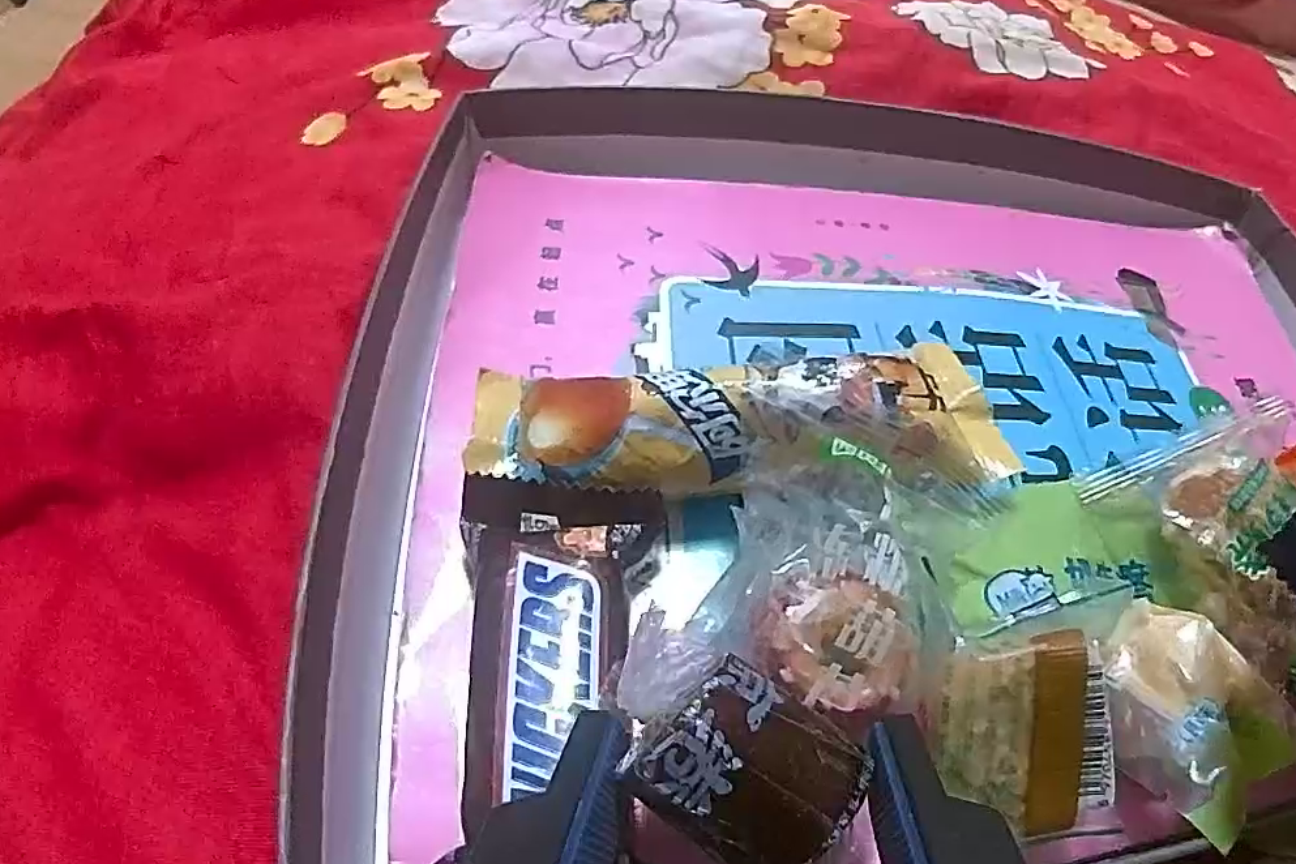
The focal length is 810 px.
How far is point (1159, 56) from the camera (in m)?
0.39
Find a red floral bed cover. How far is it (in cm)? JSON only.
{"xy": [93, 313], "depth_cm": 16.6}
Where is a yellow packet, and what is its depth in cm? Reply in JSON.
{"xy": [628, 437], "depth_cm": 15.4}
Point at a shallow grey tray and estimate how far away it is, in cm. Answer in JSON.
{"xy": [354, 470], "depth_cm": 14.7}
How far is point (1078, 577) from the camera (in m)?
0.16
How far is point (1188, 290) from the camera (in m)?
0.25
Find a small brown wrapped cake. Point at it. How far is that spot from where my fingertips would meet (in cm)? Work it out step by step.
Where the fingertips would meet: at (753, 737), depth ≈ 13.1 cm
Small brown wrapped cake: at (752, 783), depth ≈ 10.3 cm
Ahead = object depth − fingertip depth = 10.3 − 13.1 = -2.8 cm
Right of the fingertips ≈ 0.0 cm
Down from the fingertips ≈ -0.1 cm
Total distance = √(ahead² + right² + down²) = √((-2.8)² + 0.0² + (-0.1)²) = 2.8 cm
